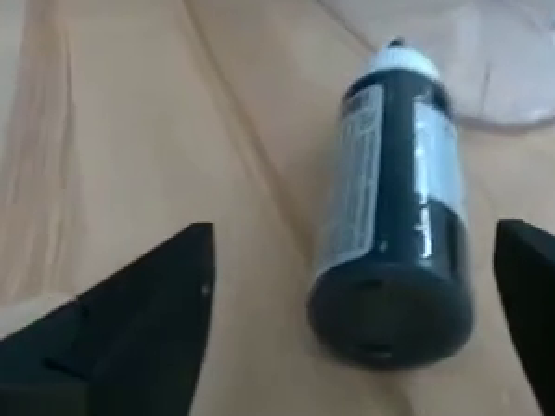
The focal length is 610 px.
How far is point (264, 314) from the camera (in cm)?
14.7
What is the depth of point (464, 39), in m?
0.263
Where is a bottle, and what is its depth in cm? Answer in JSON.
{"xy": [392, 288], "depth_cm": 12.1}
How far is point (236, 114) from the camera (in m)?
0.213
